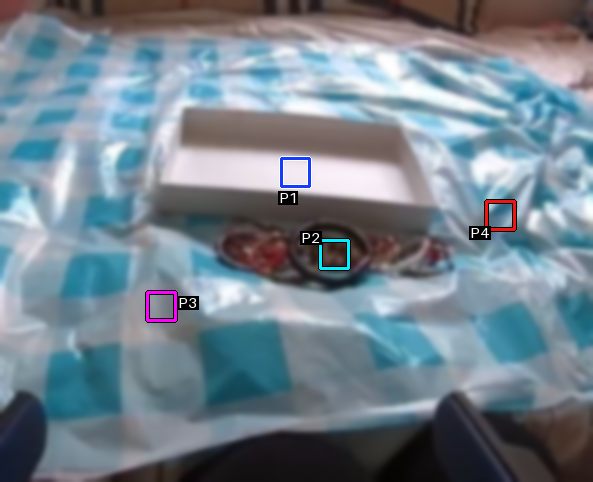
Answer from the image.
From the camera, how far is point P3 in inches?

13.7 in

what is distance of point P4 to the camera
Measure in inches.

21.1 in

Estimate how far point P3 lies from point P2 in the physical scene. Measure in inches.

6.9 in

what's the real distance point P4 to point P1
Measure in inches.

9.9 in

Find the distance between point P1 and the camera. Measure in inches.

22.5 in

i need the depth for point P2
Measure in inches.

17.8 in

